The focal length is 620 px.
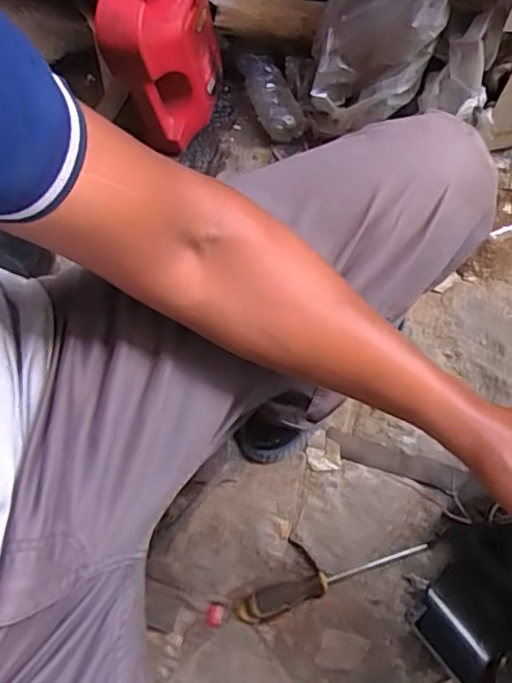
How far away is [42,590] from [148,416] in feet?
0.38

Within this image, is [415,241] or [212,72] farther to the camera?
[212,72]

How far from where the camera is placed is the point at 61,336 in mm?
447

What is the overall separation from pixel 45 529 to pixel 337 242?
0.859 feet

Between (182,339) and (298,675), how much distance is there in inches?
21.89

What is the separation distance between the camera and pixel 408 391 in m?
0.43

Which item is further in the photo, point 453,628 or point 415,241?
point 453,628

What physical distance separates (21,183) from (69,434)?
19.9cm

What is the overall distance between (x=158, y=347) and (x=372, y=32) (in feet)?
1.86

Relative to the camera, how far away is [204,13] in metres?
0.80

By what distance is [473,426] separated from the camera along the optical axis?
0.42 metres

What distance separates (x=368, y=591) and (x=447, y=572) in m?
0.10

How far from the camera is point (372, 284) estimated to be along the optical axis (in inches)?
18.68

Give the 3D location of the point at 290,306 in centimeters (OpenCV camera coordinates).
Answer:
(2.3, -2.5, 40.3)

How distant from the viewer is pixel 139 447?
0.45 metres

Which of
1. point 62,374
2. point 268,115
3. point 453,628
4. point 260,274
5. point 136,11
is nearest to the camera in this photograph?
point 260,274

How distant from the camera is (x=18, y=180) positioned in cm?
28.0

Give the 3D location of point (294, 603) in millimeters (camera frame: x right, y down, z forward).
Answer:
(52, 312, 843)

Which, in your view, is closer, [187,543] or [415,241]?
[415,241]

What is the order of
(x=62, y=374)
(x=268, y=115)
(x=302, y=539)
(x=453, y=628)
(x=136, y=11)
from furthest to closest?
1. (x=268, y=115)
2. (x=302, y=539)
3. (x=453, y=628)
4. (x=136, y=11)
5. (x=62, y=374)

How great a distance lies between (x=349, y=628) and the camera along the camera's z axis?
838 millimetres

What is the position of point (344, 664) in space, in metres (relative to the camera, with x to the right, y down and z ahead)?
(0.110, 0.376, 0.830)

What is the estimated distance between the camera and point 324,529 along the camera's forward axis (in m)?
0.85
